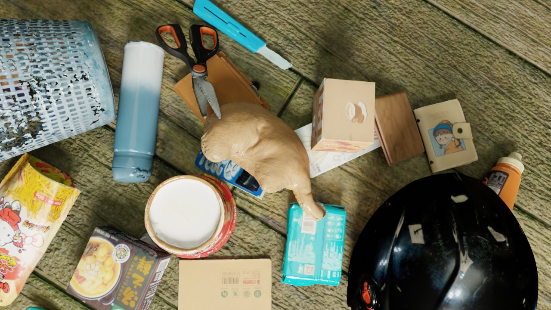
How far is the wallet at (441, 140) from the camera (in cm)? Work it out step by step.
Edges: (437, 103), (456, 167)
Physical span across the view ≈ 11.6 cm
Span in the image = √((456 - 437)² + (167 - 103)²) = 67 px
Focal length ≈ 390 px
Distance from the camera = focal length × physical span / span in the image = 390 × 11.6 / 67 = 67.5 cm
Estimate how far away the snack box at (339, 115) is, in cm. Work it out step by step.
Edges: (343, 79), (343, 152)
Physical span across the view ≈ 11.1 cm
Span in the image = 152 - 79 = 73 px
Distance from the camera = focal length × physical span / span in the image = 390 × 11.1 / 73 = 59.3 cm
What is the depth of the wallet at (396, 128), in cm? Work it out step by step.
Edges: (384, 95), (407, 159)
Physical span across the view ≈ 11.2 cm
Span in the image = √((407 - 384)² + (159 - 95)²) = 68 px
Distance from the camera = focal length × physical span / span in the image = 390 × 11.2 / 68 = 64.2 cm
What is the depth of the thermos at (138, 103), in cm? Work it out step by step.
Edges: (143, 41), (130, 182)
Physical span across the view ≈ 22.5 cm
Span in the image = √((143 - 130)² + (182 - 41)²) = 142 px
Distance from the camera = focal length × physical span / span in the image = 390 × 22.5 / 142 = 61.8 cm
